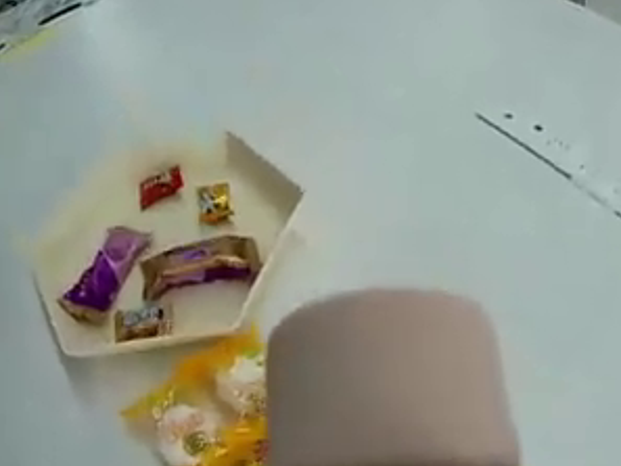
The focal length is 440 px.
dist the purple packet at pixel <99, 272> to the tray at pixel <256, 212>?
0.128 metres
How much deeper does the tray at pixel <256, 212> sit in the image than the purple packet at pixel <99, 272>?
0.050 metres
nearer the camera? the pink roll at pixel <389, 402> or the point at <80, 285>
The pink roll at pixel <389, 402>
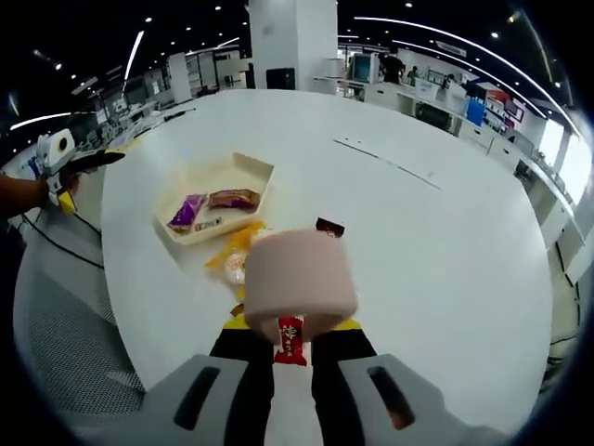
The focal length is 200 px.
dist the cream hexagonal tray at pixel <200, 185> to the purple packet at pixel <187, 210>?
0.091 metres
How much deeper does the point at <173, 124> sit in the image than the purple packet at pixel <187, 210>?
0.502 metres
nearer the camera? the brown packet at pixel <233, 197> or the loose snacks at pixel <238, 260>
The loose snacks
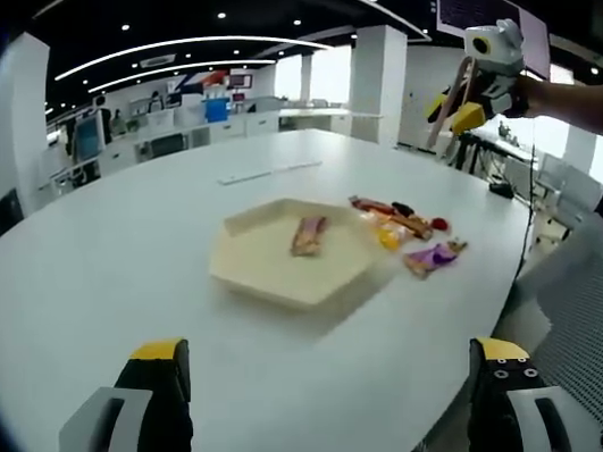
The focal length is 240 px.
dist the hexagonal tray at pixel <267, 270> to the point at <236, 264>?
0.043 metres
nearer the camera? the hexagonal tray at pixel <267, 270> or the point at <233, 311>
The point at <233, 311>
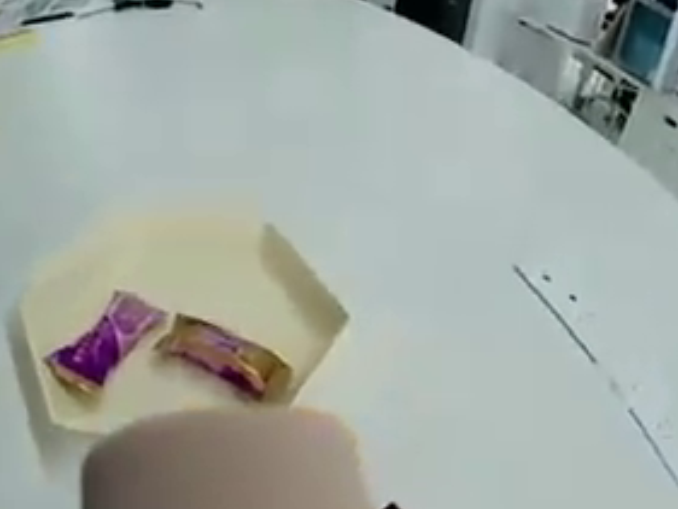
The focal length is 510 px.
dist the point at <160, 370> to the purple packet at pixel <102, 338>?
0.043 metres
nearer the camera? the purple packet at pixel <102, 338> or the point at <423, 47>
The purple packet at pixel <102, 338>
